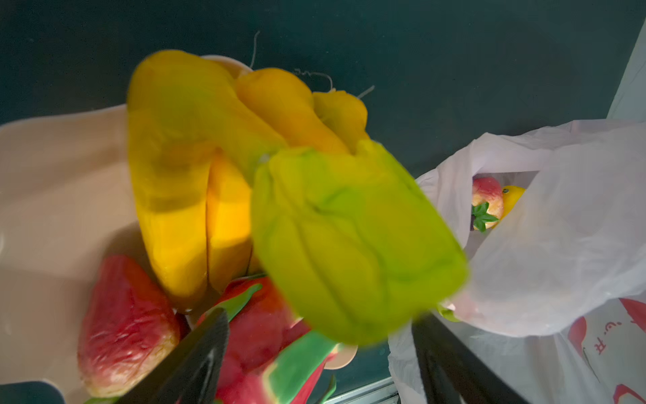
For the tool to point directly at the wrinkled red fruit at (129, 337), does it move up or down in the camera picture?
down
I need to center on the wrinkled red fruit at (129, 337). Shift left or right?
left
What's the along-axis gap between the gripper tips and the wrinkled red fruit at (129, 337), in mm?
16 mm
